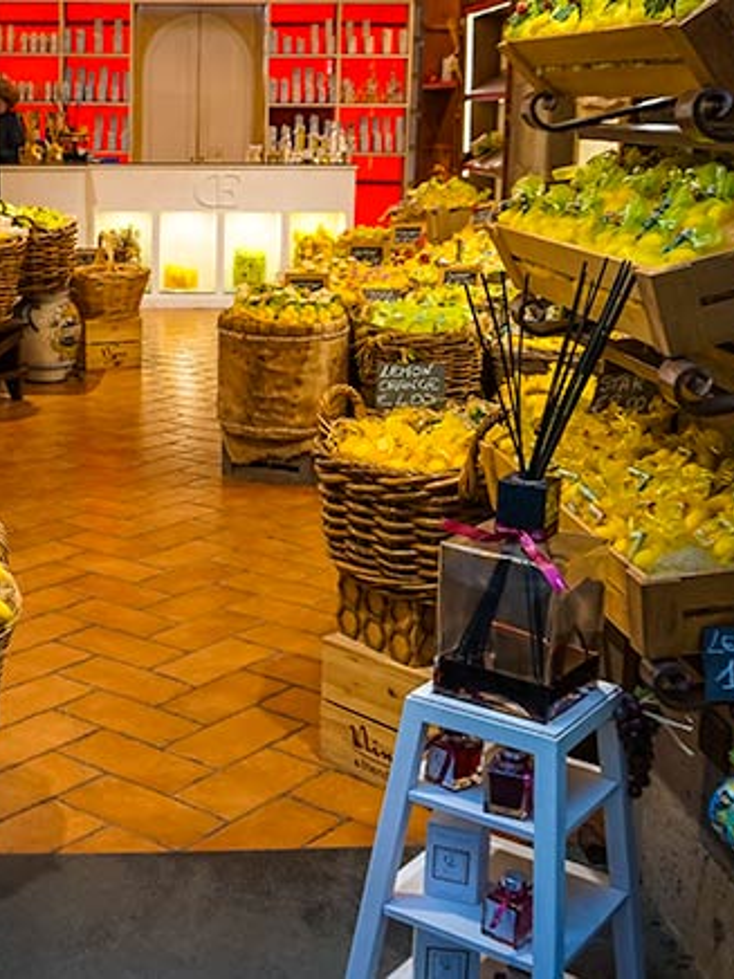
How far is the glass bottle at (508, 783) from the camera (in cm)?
247.3
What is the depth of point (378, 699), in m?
4.047
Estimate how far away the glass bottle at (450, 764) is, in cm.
257.0
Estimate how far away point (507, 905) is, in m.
2.473
